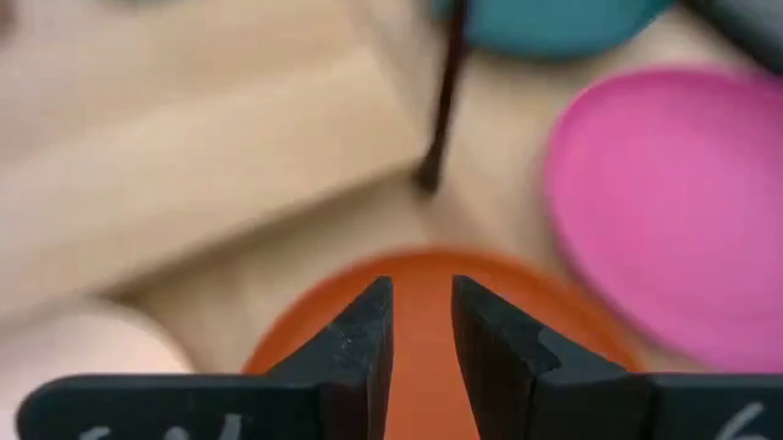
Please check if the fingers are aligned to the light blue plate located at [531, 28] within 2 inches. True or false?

False.

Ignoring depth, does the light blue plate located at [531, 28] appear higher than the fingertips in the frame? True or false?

True.

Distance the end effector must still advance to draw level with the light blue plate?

9.3 inches.

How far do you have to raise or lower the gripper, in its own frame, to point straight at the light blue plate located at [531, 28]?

3.5 inches up.

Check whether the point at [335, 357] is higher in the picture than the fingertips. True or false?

False.

